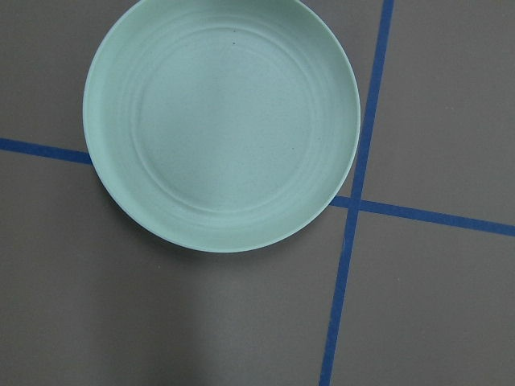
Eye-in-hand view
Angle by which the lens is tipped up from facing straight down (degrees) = 4 degrees
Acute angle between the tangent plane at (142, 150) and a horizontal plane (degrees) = 10 degrees
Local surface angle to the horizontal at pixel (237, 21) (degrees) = 11 degrees
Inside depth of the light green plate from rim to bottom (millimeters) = 17 millimeters
